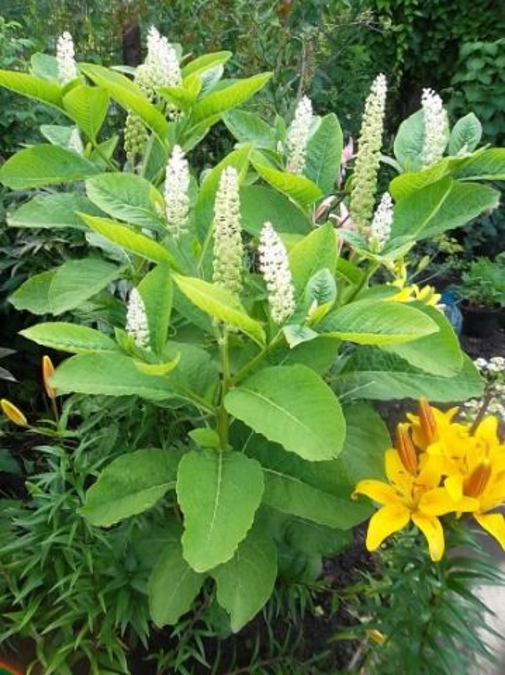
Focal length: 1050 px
<question>What's the minimum gripper opening that fits around the white flower spike at column 276, row 274? Measure in inches. Tell me briefly.</question>
<answer>1.0 inches or so.</answer>
<question>width of the small white bloom at column 228, row 234? Measure in inches. Tell me briefly.</question>
<answer>Looks like 1.0 inches.</answer>
<question>Is the yellow lily flower at column 411, row 502 more than 3 inches wide, edge to edge? Yes or no?</question>
<answer>Yes.</answer>
<question>The green leaf at column 403, row 378 or the white flower spike at column 276, row 274, which one's closer? Tell me briefly.</question>
<answer>The closer one is the white flower spike.</answer>
<question>Report the depth value at the flower cluster at column 369, row 155. Measure in inches. Tell me briefly.</question>
<answer>About 43.6 inches from the camera.</answer>
<question>How long does the white flower spike at column 276, row 274 measure from end to end? Measure in inches. Tell me briefly.</question>
<answer>About 3.7 inches.</answer>
